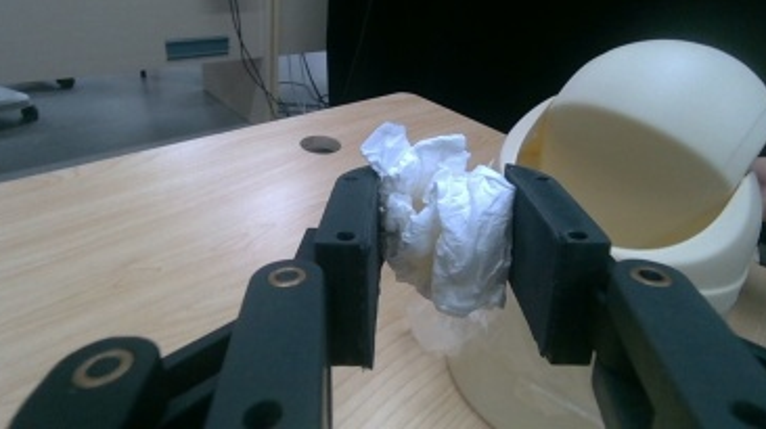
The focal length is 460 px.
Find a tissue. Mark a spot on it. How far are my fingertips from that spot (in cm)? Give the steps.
Where the fingertips would meet: pixel (434, 208), depth ~ 11.4 cm
Tissue: pixel (446, 204), depth ~ 9.1 cm
Forward = object depth - fingertip depth = 9.1 - 11.4 = -2.3 cm
Right of the fingertips ~ 0.1 cm
Down from the fingertips ~ -0.2 cm
Straight-line distance = sqrt(forward**2 + right**2 + down**2) = sqrt((-2.3)**2 + 0.1**2 + (-0.2)**2) = 2.3 cm
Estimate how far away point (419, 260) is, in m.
0.096
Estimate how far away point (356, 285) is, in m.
0.074
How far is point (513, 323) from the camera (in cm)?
22.1
